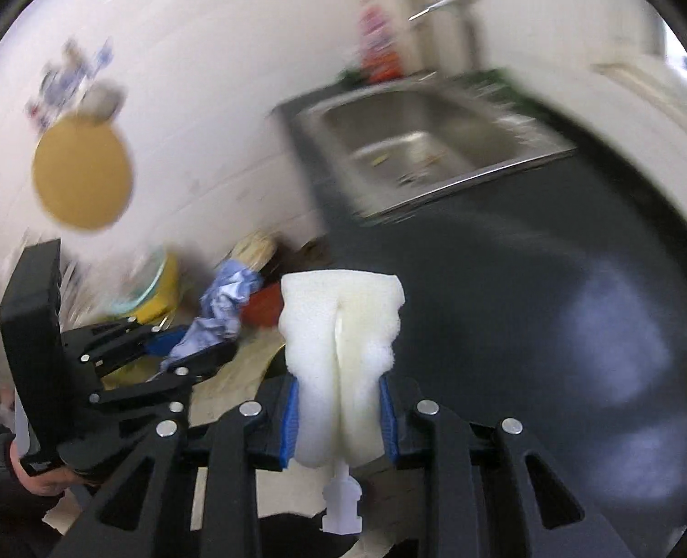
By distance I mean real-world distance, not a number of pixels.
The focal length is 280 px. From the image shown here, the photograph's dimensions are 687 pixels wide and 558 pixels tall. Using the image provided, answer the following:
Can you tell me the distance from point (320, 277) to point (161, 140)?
0.968 meters

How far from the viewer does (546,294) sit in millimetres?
224

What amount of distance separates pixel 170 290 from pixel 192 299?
136 mm

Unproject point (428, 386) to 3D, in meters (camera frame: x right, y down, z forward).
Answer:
(0.072, 0.090, 0.214)

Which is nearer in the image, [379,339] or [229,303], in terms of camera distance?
[379,339]

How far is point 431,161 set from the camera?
65.7 cm

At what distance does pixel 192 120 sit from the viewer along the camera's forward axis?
707 millimetres

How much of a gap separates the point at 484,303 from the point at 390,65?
0.756 m

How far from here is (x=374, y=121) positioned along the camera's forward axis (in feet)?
2.183

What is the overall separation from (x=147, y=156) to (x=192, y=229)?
1.219 feet

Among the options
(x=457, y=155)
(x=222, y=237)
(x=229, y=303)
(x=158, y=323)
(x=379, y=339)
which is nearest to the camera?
(x=379, y=339)

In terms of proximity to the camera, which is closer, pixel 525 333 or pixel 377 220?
pixel 525 333

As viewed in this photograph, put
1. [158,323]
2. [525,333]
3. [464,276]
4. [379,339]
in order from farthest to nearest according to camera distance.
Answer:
[158,323] > [464,276] > [525,333] > [379,339]

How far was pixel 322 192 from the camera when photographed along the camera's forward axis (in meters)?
0.397

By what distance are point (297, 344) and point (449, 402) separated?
6.36 inches

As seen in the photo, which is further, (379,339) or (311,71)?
(311,71)

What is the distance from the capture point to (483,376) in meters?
0.204

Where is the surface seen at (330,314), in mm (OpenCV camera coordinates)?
(-5, 14, 109)

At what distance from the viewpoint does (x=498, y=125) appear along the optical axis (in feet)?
1.344

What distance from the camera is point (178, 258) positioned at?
108.4 cm

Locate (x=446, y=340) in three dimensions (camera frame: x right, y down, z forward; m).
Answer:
(0.091, 0.054, 0.232)

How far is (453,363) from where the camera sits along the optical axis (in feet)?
0.719

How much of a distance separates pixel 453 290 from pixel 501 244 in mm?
84
